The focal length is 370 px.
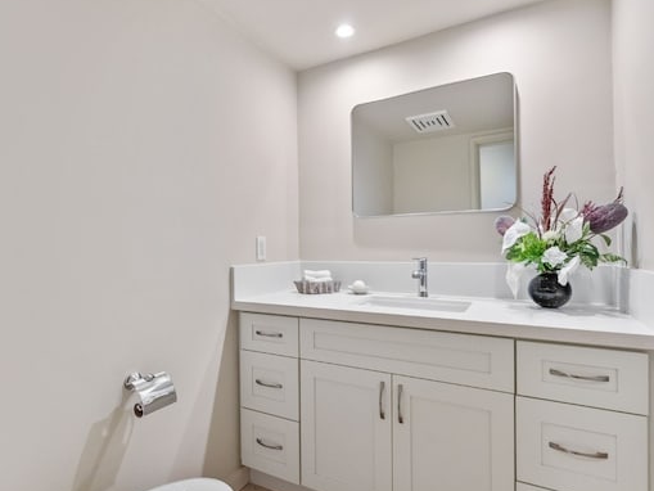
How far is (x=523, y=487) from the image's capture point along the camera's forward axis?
1.18m

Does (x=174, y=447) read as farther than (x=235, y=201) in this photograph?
No

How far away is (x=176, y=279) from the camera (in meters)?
1.42

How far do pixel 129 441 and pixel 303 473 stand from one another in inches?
28.0

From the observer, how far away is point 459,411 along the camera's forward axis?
4.17ft

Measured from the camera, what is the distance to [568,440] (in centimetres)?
112

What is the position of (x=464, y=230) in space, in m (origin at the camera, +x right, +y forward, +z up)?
(0.66, 1.84, 0.07)

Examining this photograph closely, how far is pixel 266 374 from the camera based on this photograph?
1642 millimetres

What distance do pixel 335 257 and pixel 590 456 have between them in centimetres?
136

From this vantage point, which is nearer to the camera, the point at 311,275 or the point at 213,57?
the point at 213,57

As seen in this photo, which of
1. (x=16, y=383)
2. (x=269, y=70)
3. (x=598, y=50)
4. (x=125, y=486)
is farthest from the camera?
(x=269, y=70)

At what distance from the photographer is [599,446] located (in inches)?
43.0

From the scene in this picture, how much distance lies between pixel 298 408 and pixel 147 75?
1437 millimetres

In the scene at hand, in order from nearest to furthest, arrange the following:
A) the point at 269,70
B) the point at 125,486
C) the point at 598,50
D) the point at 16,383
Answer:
the point at 16,383, the point at 125,486, the point at 598,50, the point at 269,70

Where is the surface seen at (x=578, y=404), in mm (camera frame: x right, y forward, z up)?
(726, 1114, -460)

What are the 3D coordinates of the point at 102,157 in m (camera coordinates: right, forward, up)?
(-0.74, 1.17, 0.29)

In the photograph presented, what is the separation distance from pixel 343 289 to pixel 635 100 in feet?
4.63

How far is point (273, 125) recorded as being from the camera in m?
2.02

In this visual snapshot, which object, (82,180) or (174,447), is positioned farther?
(174,447)

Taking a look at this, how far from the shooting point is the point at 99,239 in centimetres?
116

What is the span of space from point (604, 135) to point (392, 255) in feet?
3.36

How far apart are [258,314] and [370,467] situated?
76 centimetres

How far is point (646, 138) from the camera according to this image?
1.19 metres
